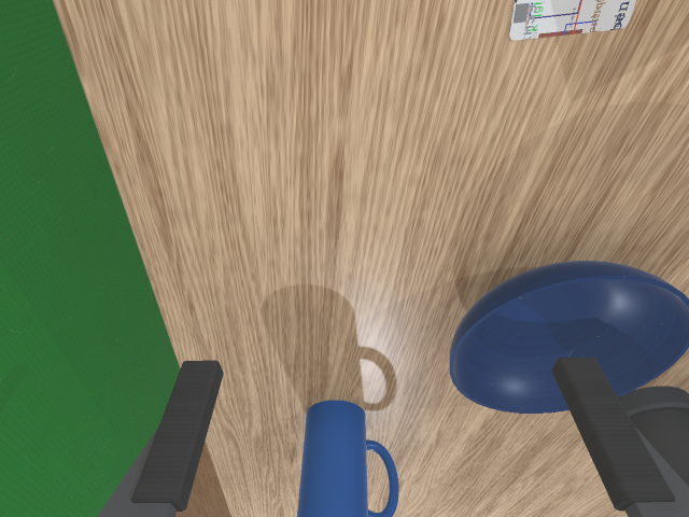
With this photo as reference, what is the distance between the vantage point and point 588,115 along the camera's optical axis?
0.209m

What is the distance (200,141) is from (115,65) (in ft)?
0.172

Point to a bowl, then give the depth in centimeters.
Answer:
(566, 326), 31.8 centimeters

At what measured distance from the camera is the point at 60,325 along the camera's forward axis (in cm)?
61.1

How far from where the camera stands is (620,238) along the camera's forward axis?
263 mm

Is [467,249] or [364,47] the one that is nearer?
[364,47]

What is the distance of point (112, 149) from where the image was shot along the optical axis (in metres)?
0.226

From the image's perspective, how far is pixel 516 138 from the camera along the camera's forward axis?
218 millimetres

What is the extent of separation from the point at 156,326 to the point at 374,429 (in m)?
0.719

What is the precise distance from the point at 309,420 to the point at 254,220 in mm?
246

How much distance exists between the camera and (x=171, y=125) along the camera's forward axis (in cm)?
21.6

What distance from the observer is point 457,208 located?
0.249 metres

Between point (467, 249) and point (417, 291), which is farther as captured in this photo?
point (417, 291)

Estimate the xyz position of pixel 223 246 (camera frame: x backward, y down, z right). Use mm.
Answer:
(-272, -9, -85)

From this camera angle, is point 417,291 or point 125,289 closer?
point 417,291

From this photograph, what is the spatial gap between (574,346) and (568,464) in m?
0.286

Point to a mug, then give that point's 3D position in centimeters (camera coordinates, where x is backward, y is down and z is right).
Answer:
(339, 463), at (-36.0, 19.1, -0.5)

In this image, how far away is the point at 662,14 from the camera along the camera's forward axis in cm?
17.8

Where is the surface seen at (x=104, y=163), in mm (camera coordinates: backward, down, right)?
(-697, -172, -432)
